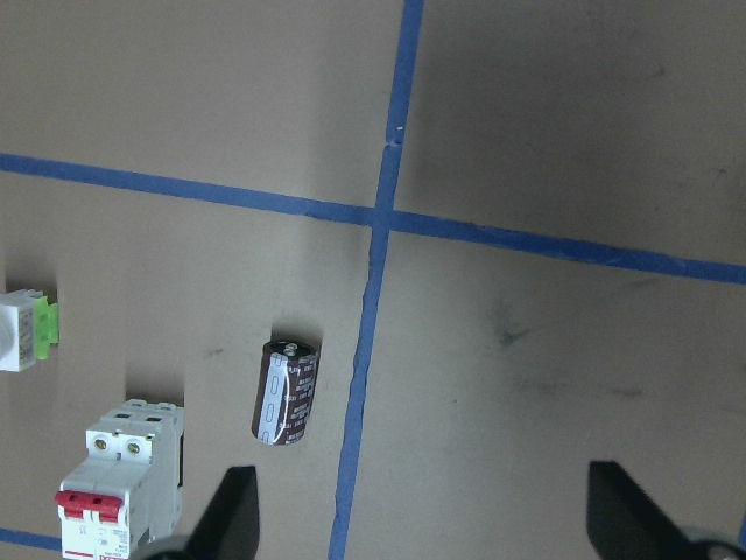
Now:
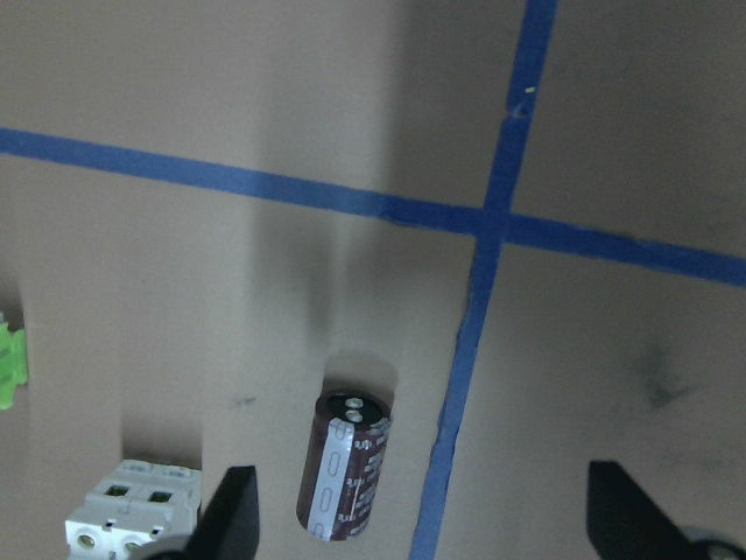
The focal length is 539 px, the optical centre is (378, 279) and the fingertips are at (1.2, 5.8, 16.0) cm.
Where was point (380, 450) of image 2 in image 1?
[309, 377]
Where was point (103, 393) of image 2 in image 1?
[112, 349]
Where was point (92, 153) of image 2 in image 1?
[110, 176]
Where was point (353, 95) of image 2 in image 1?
[286, 133]
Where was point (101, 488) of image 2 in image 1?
[111, 414]
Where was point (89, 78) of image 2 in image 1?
[109, 125]
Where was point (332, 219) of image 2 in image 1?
[274, 218]
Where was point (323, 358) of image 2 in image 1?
[270, 318]
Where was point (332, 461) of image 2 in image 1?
[273, 383]
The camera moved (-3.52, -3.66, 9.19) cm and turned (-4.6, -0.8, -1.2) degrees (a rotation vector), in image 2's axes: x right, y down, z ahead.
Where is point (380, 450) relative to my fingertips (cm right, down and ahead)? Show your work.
Same point in image 1: (309, 377)
Lens distortion: small
With the camera's turn undone = (309, 377) rotated by (4.6, 0.8, 1.2) degrees = (316, 331)
Disparity in y = 331 - 450 = -119 px
Pixels from centre = 331 - 279 = 52 px
Depth = (focal length · move down - pixels from centre · move ahead) / disparity = (539 · (-3.66) - 52 · 9.19) / (-119) = (-1972.74 - 477.88) / (-119) = -2450.62 / (-119) = 20.6 cm
Right of the camera = (x - centre x) · depth / focal length = (380 - 378) · 20.6 / 539 = 0.1 cm
Down from the camera = (y - centre y) · depth / focal length = (450 - 279) · 20.6 / 539 = 6.5 cm
Offset = (right, down, depth) - fingertips = (0.1, 6.5, 20.6) - (1.2, 5.8, 16.0) = (-1.1, 0.7, 4.6) cm
Between the fingers? no
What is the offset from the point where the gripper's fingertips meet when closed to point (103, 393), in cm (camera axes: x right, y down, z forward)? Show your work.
Same point in image 1: (112, 349)
Lens distortion: small
With the camera's turn undone = (112, 349) rotated by (4.6, 0.8, 1.2) degrees = (122, 300)
Disparity in y = 300 - 393 = -93 px
Pixels from centre = 300 - 279 = 21 px
Depth = (focal length · move down - pixels from centre · move ahead) / disparity = (539 · (-3.66) - 21 · 9.19) / (-93) = (-1972.74 - 192.99) / (-93) = -2165.73 / (-93) = 23.3 cm
Right of the camera = (x - centre x) · depth / focal length = (103 - 378) · 23.3 / 539 = -11.9 cm
Down from the camera = (y - centre y) · depth / focal length = (393 - 279) · 23.3 / 539 = 4.9 cm
Offset = (right, down, depth) - fingertips = (-11.9, 4.9, 23.3) - (1.2, 5.8, 16.0) = (-13.1, -0.9, 7.3) cm
Between the fingers? no
